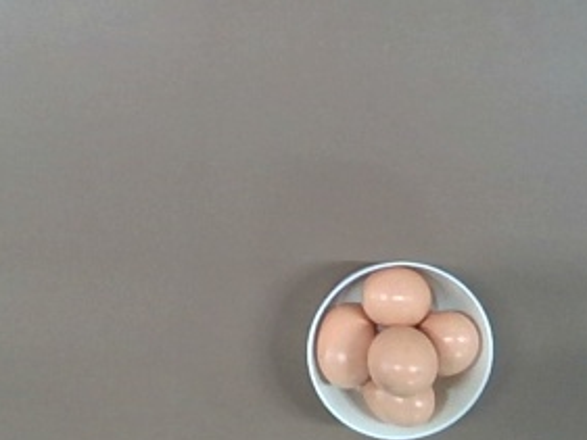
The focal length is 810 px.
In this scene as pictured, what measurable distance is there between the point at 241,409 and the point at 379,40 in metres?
0.273

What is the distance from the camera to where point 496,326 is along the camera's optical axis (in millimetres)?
578

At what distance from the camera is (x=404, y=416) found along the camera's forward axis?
0.525 metres

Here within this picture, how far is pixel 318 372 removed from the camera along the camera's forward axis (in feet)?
1.761

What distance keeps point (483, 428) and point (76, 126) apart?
0.353m

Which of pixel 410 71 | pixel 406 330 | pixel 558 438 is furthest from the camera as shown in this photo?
pixel 558 438

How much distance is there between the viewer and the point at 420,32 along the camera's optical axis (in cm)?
53.8

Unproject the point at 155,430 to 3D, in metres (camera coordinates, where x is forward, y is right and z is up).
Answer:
(0.578, -0.099, -0.149)

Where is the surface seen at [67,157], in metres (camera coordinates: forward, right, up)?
(0.539, -0.154, 0.043)

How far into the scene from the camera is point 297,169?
21.65 inches

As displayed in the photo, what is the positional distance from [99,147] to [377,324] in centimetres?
21.9

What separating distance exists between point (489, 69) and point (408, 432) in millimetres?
244

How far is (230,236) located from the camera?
0.556 m

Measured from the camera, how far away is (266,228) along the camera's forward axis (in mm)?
556

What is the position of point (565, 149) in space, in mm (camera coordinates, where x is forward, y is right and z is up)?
(558, 181, 49)

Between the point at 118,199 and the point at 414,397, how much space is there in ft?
0.762

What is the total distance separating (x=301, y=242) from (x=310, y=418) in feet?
0.415

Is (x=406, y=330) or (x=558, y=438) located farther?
(x=558, y=438)

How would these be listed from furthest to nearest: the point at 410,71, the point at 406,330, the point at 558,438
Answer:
the point at 558,438 > the point at 410,71 > the point at 406,330

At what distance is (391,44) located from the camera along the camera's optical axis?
538mm

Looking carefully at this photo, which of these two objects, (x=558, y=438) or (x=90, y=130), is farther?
(x=558, y=438)

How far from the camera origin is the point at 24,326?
55.9 cm
